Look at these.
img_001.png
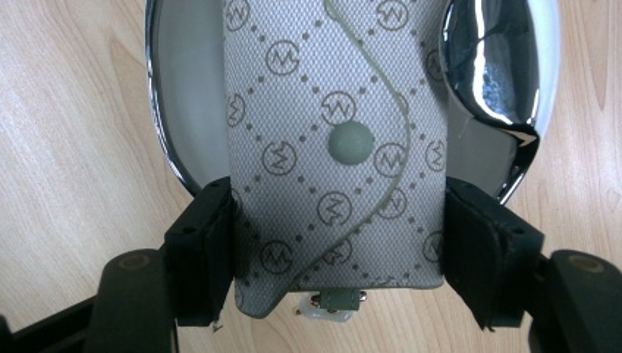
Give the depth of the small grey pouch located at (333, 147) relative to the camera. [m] 0.080 m
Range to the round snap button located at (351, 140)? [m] 0.079 m
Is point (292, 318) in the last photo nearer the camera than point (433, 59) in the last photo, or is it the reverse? point (433, 59) in the last photo
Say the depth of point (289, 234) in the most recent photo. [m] 0.084 m
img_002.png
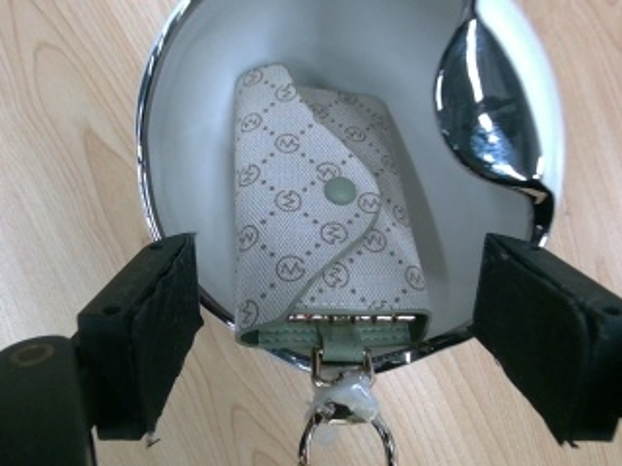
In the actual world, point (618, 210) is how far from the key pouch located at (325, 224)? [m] 0.213 m
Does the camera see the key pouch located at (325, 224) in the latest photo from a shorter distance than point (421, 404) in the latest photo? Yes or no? yes
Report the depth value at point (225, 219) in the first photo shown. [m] 0.080 m
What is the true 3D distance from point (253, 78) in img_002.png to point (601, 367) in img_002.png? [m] 0.141 m
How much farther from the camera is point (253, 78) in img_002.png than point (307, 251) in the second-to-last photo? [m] 0.077 m
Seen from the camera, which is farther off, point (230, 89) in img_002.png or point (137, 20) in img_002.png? point (137, 20) in img_002.png
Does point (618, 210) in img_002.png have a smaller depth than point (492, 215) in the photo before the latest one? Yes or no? no
